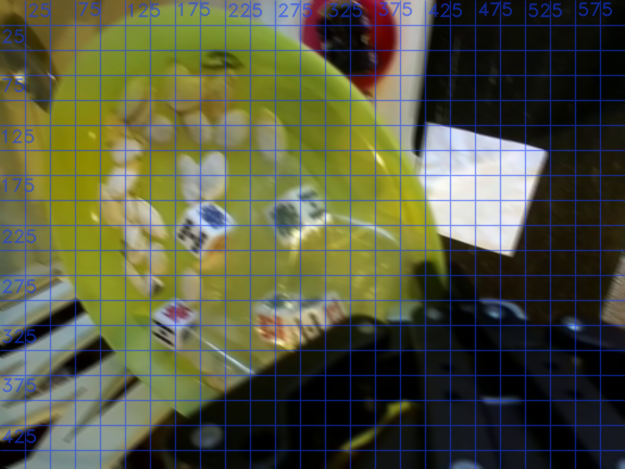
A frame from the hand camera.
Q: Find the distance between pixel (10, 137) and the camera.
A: 16.9 inches.
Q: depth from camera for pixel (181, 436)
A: Its depth is about 3.4 inches.
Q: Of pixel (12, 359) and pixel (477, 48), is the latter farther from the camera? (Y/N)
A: Y
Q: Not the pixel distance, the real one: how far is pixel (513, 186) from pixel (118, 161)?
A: My estimate is 22.0 inches.
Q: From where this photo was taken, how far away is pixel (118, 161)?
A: The depth is 9.0 inches.
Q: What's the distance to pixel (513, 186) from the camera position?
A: Around 25.4 inches.
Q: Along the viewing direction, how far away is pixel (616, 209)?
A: Depth: 23.5 inches.
